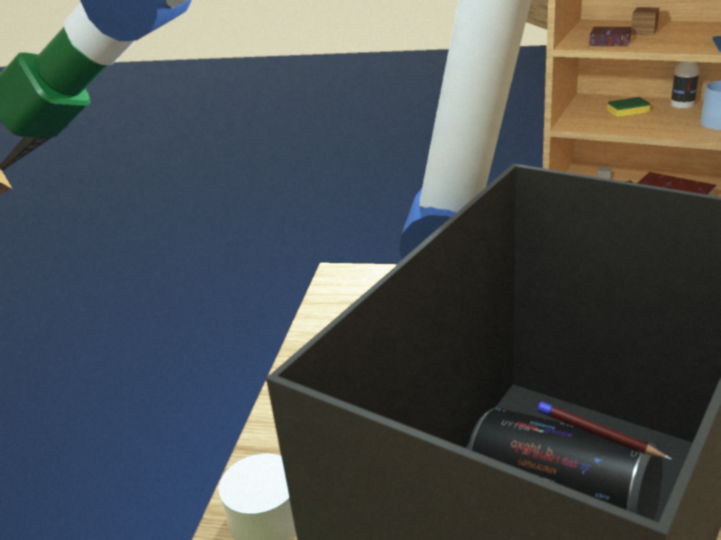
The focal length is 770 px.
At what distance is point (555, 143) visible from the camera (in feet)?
6.423

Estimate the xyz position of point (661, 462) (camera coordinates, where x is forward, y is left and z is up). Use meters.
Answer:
(0.524, -0.206, -0.132)

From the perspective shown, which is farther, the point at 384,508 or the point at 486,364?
the point at 486,364

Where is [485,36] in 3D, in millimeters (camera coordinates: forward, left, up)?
(576, -94, 176)

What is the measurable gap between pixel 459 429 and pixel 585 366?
12.3 centimetres

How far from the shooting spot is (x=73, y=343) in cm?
236.2

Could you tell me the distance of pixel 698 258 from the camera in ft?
1.789

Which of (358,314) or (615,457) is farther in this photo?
(615,457)

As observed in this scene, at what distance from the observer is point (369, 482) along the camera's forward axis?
386mm

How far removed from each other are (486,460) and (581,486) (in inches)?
8.00

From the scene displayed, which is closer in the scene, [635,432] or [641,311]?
[641,311]

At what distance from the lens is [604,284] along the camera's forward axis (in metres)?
0.600

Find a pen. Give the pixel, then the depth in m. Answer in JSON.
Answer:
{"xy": [599, 430], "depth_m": 0.503}

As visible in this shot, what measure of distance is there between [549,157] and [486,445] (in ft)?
4.862

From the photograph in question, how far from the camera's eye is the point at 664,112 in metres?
1.920

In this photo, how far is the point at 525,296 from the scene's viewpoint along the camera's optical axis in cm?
64.9

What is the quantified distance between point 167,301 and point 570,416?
7.078ft

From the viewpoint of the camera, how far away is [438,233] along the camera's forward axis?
1.679ft

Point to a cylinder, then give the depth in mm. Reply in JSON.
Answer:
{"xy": [257, 499], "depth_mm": 566}
